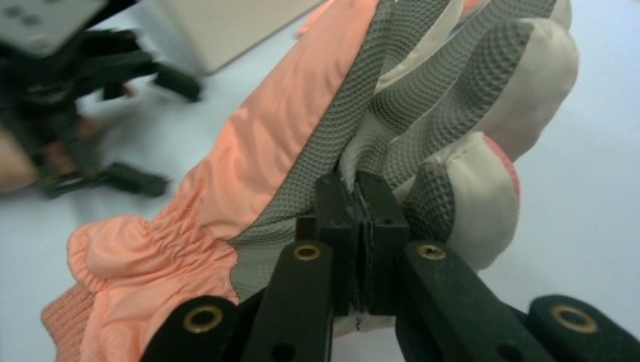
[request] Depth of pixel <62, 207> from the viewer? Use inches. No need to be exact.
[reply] Around 10 in
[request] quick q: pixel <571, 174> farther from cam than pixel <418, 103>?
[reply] Yes
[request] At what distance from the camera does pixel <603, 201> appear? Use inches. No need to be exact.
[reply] Around 7 in
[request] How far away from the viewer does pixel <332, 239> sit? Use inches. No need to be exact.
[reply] Around 3 in
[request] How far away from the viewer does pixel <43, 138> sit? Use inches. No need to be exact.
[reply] Around 8 in
